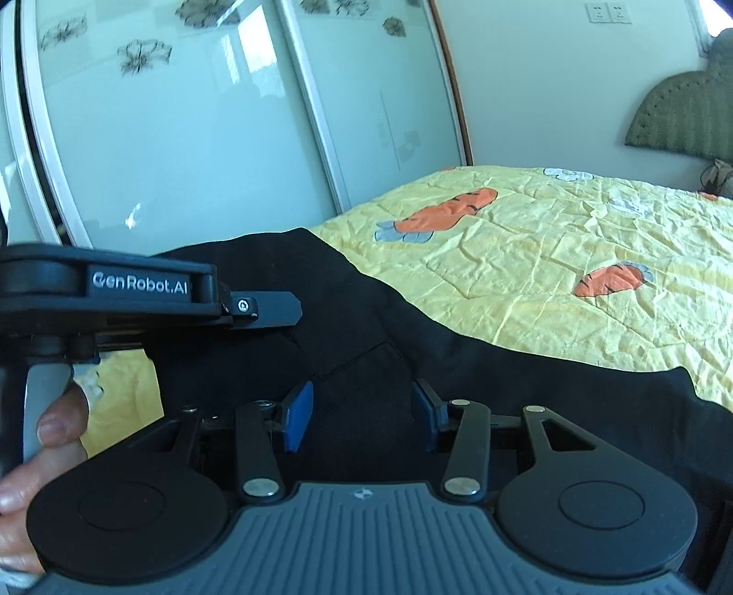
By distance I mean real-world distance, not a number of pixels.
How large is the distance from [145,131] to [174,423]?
2.723ft

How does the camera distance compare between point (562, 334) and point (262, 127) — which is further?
point (262, 127)

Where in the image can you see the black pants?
(412, 339)

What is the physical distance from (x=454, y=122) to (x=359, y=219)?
118.3cm

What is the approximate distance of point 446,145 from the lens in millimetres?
1354

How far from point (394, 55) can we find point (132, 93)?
0.918 metres

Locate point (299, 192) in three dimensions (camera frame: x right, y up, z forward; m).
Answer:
(-0.181, 0.328, 0.955)

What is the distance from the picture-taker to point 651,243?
0.286 m

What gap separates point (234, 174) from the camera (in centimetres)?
81.0

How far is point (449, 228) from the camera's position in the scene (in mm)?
424

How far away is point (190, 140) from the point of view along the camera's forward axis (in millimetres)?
700

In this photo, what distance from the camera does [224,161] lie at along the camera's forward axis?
78.0 centimetres

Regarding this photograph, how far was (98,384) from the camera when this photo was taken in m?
0.285

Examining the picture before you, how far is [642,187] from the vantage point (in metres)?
0.439

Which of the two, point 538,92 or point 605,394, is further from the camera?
point 538,92

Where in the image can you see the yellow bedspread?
(573, 238)

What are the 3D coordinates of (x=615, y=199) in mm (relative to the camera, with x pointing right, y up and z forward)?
(395, 165, 409)

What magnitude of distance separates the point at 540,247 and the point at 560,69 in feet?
3.926

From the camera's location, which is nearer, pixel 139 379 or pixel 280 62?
pixel 139 379
